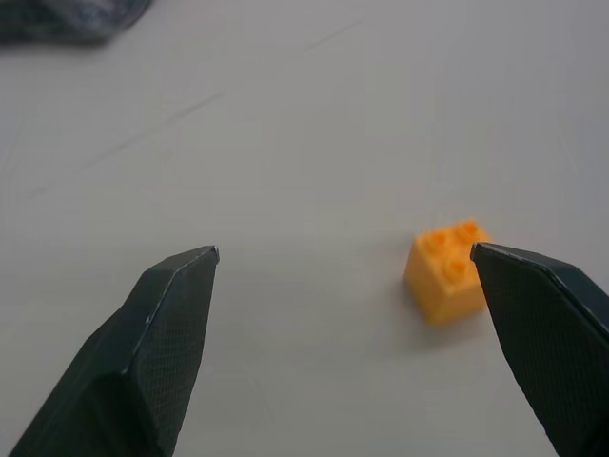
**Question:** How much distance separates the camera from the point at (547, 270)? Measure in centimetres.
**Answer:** 7.2 cm.

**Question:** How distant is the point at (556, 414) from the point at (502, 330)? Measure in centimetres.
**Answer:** 2.0 cm.

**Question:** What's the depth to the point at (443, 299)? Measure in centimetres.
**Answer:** 14.8 cm.

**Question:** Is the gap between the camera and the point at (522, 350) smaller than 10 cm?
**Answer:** Yes.

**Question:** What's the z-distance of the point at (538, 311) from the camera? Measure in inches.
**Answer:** 2.8 in.

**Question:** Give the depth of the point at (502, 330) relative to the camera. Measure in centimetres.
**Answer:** 8.4 cm.

